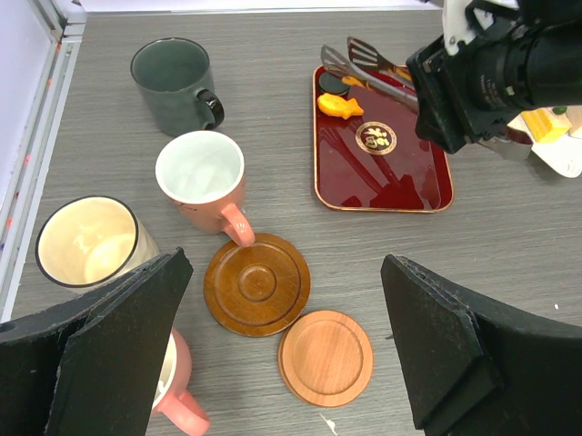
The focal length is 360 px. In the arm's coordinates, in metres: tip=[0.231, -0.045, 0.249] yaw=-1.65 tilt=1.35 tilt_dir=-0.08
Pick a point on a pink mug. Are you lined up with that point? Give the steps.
Pink mug: at (201, 163)
Spot straight below the gripper: (281, 343)
Error right in the picture ≈ -0.085 m
Error up in the picture ≈ 0.172 m
Picture right, in the arm's axes = (cos(yaw), sin(yaw)) = (cos(-1.65), sin(-1.65)) = (-0.079, -0.997)
Picture up, in the arm's axes = (-sin(yaw), cos(yaw)) = (0.997, -0.079)
Move = error right × picture right + error up × picture up = -0.085 × (-0.079, -0.997) + 0.172 × (0.997, -0.079) = (0.178, 0.071) m
New position = tip + move = (0.231, -0.045) + (0.178, 0.071) = (0.409, 0.026) m
Length of the move = √(0.178² + 0.071²) = 0.192 m
Lined up (within 0.02 m)? 0.192 ≥ 0.02, so no
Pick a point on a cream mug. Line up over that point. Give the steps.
Cream mug: at (94, 240)
Spot straight below the gripper: (281, 343)
Error right in the picture ≈ -0.190 m
Error up in the picture ≈ 0.094 m
Picture right, in the arm's axes = (cos(yaw), sin(yaw)) = (cos(-1.65), sin(-1.65)) = (-0.079, -0.997)
Picture up, in the arm's axes = (-sin(yaw), cos(yaw)) = (0.997, -0.079)
Move = error right × picture right + error up × picture up = -0.190 × (-0.079, -0.997) + 0.094 × (0.997, -0.079) = (0.109, 0.182) m
New position = tip + move = (0.231, -0.045) + (0.109, 0.182) = (0.340, 0.137) m
Length of the move = √(0.109² + 0.182²) = 0.212 m
Lined up before the move (within 0.02 m)? 0.212 ≥ 0.02, so no
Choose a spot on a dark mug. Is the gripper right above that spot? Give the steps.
Dark mug: at (170, 67)
Spot straight below the gripper: (281, 343)
Error right in the picture ≈ -0.142 m
Error up in the picture ≈ 0.322 m
Picture right, in the arm's axes = (cos(yaw), sin(yaw)) = (cos(-1.65), sin(-1.65)) = (-0.079, -0.997)
Picture up, in the arm's axes = (-sin(yaw), cos(yaw)) = (0.997, -0.079)
Move = error right × picture right + error up × picture up = -0.142 × (-0.079, -0.997) + 0.322 × (0.997, -0.079) = (0.332, 0.116) m
New position = tip + move = (0.231, -0.045) + (0.332, 0.116) = (0.563, 0.071) m
Length of the move = √(0.332² + 0.116²) = 0.352 m
Lined up (within 0.02 m)? 0.352 ≥ 0.02, so no
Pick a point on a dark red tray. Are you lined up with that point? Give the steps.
Dark red tray: at (403, 174)
Spot straight below the gripper: (281, 343)
Error right in the picture ≈ 0.153 m
Error up in the picture ≈ 0.205 m
Picture right, in the arm's axes = (cos(yaw), sin(yaw)) = (cos(-1.65), sin(-1.65)) = (-0.079, -0.997)
Picture up, in the arm's axes = (-sin(yaw), cos(yaw)) = (0.997, -0.079)
Move = error right × picture right + error up × picture up = 0.153 × (-0.079, -0.997) + 0.205 × (0.997, -0.079) = (0.192, -0.169) m
New position = tip + move = (0.231, -0.045) + (0.192, -0.169) = (0.423, -0.214) m
Length of the move = √(0.192² + (-0.169)²) = 0.256 m
Lined up (within 0.02 m)? 0.256 ≥ 0.02, so no
